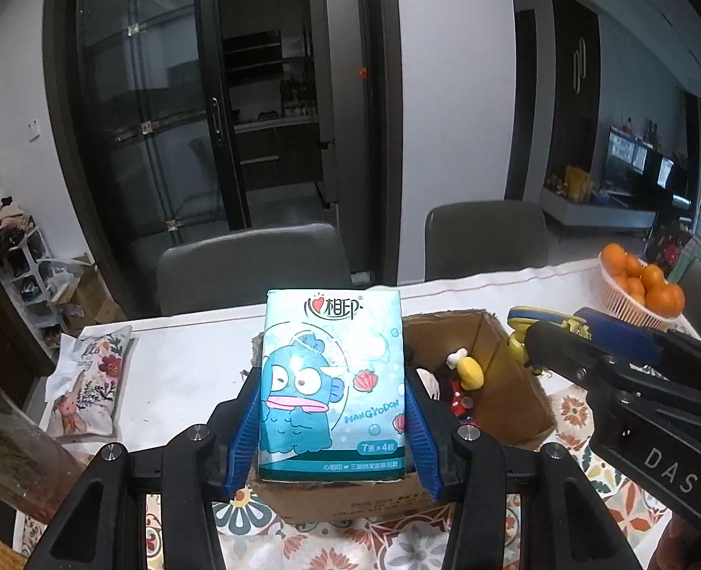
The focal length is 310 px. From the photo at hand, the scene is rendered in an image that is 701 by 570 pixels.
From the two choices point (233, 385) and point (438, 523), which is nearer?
point (438, 523)

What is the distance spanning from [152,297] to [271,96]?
2525 mm

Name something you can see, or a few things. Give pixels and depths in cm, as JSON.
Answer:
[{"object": "open cardboard box", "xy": [511, 382], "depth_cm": 25.2}, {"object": "floral fabric pouch", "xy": [86, 392], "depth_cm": 30.2}, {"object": "small yellow toy", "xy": [469, 372], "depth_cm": 29.8}, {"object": "blue tissue pack", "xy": [331, 387], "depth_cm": 9.9}]

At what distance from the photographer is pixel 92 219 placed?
110.2 centimetres

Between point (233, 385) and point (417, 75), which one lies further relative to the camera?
point (417, 75)

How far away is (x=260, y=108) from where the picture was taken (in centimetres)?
286.7

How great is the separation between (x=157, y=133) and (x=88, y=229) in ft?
1.940

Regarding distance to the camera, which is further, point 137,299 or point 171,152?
point 137,299

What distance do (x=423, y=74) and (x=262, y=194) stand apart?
7.815ft

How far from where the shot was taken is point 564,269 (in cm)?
61.9

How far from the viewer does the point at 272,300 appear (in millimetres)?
112

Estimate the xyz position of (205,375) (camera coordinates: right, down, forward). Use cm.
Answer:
(-21.7, 13.5, 41.3)

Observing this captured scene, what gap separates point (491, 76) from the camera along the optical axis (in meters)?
1.054

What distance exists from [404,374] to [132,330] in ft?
1.791

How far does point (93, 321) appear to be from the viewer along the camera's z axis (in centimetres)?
116.0

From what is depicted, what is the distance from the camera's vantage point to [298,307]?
11.0cm

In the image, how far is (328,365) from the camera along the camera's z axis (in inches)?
4.01

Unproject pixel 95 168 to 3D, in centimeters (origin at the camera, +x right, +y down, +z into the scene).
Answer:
(-123.0, -58.8, 103.4)
